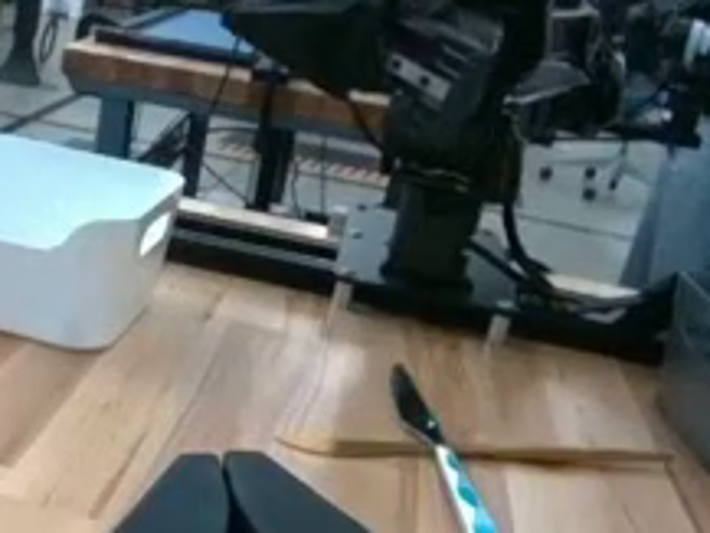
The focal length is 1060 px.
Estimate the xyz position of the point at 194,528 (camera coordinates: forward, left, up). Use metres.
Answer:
(0.083, 0.013, -0.021)

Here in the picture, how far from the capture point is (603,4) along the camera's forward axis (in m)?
0.724

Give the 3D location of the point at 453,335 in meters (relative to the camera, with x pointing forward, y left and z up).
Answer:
(0.746, -0.062, -0.047)

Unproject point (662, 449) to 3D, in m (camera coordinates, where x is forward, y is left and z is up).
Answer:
(0.631, -0.166, -0.103)

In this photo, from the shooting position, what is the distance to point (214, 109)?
6.019 ft

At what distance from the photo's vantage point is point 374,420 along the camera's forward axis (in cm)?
58.3

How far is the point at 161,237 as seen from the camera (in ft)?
2.091

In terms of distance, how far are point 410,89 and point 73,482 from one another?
0.293m

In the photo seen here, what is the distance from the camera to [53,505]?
428mm

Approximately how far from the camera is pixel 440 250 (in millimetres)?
765

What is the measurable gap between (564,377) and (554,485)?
165 mm

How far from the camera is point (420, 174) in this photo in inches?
29.35

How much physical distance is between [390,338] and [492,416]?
0.110 meters

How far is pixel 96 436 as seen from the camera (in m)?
0.493

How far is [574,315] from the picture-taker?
30.36 inches
